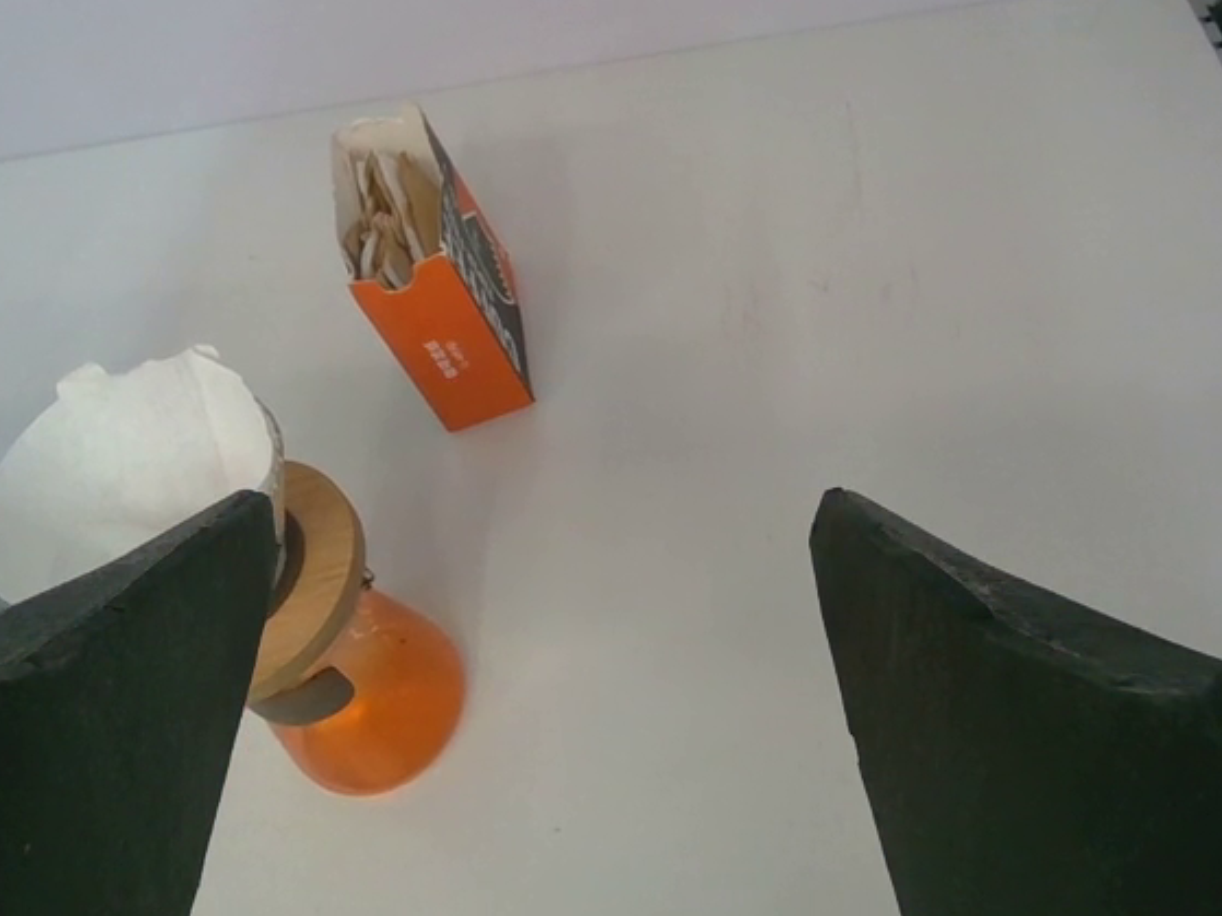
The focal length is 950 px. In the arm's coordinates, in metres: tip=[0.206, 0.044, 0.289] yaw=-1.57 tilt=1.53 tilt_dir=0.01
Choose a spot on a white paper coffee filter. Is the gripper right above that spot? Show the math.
White paper coffee filter: at (149, 442)
Where the gripper would land: (725, 858)
Error right in the picture ≈ -0.163 m
Error up in the picture ≈ 0.101 m
Picture right, in the arm's axes = (cos(yaw), sin(yaw)) = (cos(-1.57), sin(-1.57)) = (0.001, -1.000)
Picture up, in the arm's axes = (-sin(yaw), cos(yaw)) = (1.000, 0.001)
Move = error right × picture right + error up × picture up = -0.163 × (0.001, -1.000) + 0.101 × (1.000, 0.001) = (0.101, 0.163) m
New position = tip + move = (0.206, 0.044) + (0.101, 0.163) = (0.307, 0.207) m
Distance to move = √(0.101² + 0.163²) = 0.192 m
Lined up (within 0.02 m)? 0.192 ≥ 0.02, so no
